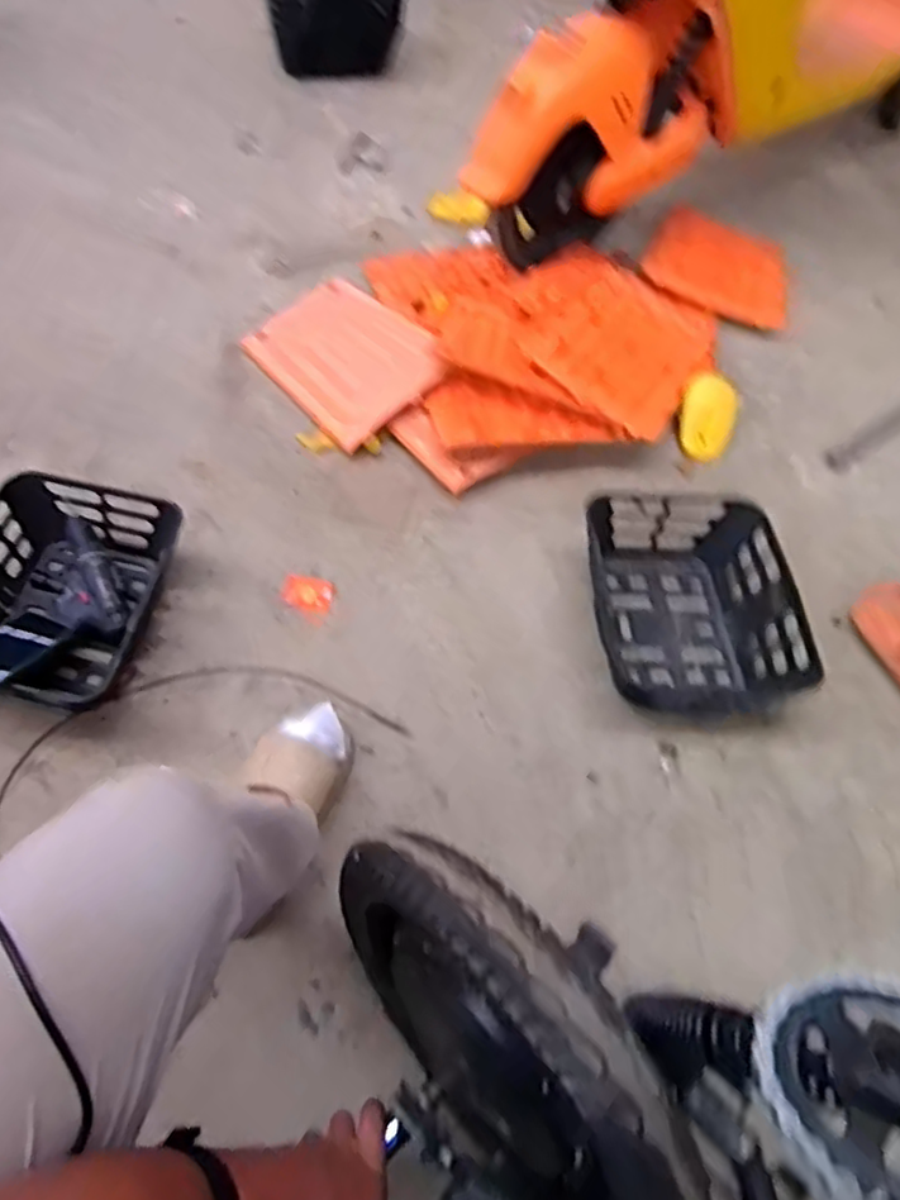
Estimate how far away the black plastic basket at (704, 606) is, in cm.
113.2
